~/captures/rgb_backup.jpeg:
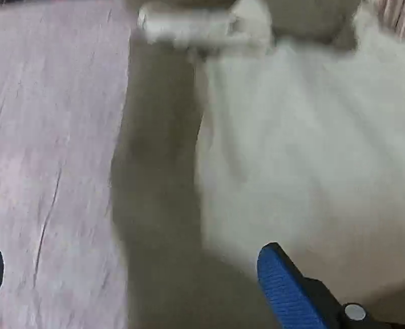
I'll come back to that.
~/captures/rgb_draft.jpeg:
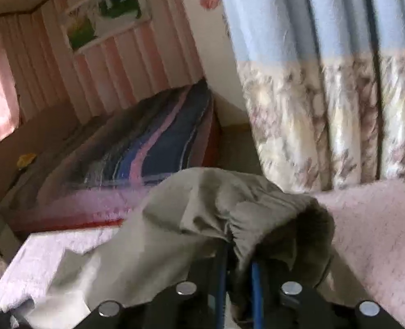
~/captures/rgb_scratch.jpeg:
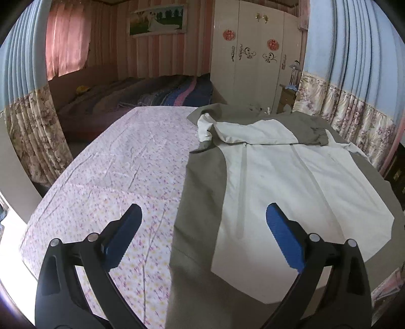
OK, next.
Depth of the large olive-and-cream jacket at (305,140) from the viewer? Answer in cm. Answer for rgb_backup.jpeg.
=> Around 28.4 centimetres.
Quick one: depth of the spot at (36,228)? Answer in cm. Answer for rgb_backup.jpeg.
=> Somewhere near 20.0 centimetres.
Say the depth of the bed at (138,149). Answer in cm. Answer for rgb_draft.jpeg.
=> The camera is 157.9 centimetres from the bed at (138,149).
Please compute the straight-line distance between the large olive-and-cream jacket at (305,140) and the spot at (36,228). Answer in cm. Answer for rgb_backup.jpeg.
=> Around 24.3 centimetres.
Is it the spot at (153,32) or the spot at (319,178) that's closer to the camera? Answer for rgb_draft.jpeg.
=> The spot at (319,178) is nearer.
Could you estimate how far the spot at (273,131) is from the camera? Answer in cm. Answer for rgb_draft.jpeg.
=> It's about 47.6 centimetres away.
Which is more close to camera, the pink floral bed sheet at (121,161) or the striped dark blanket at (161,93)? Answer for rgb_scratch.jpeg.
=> the pink floral bed sheet
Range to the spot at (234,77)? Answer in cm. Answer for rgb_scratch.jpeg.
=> Roughly 236.5 centimetres from the viewpoint.
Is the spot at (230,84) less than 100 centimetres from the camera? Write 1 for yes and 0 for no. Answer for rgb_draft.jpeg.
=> 0
